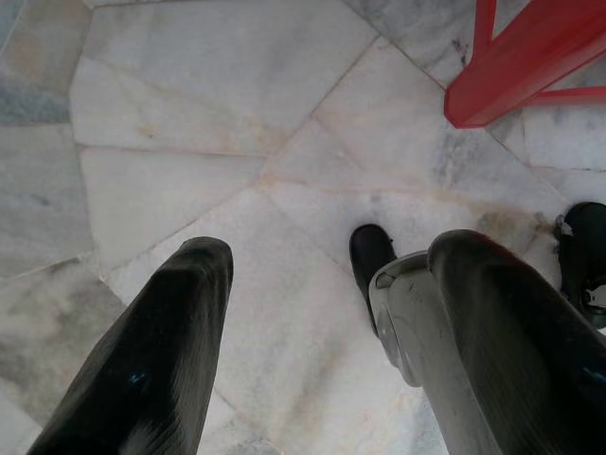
What's the z-distance of the surface at (343, 117) from the camera?
0.620 m
is the camera less than 0.5 m away from the surface at (236, 37)
no
what depth is the surface at (90, 66) at
0.654 m
From the camera, how far is the surface at (83, 124)?
0.662 m
